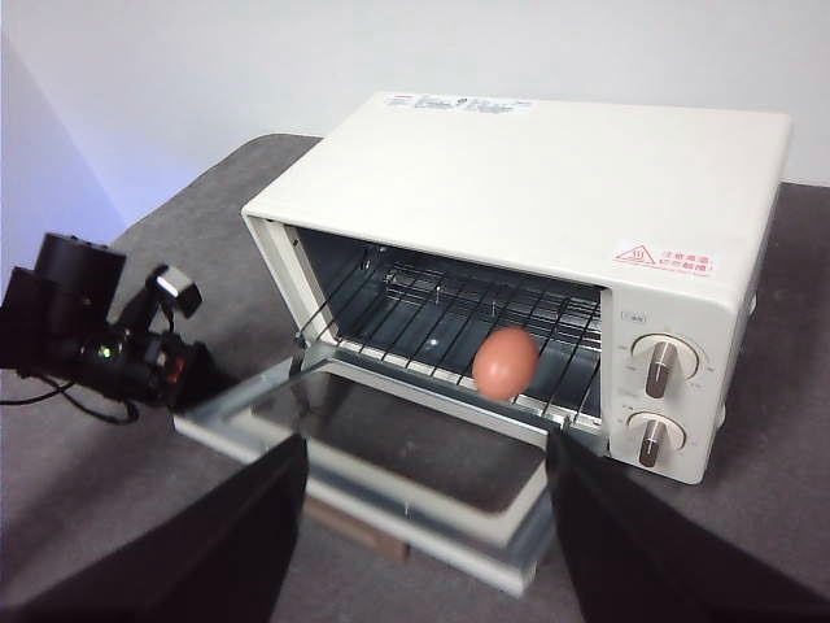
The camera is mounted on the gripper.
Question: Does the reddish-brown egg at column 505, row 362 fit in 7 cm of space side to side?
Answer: yes

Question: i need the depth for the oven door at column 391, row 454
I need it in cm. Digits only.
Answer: 50.9

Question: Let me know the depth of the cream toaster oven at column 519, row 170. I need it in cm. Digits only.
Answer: 42.4

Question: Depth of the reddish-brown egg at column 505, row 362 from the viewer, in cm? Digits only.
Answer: 42.8

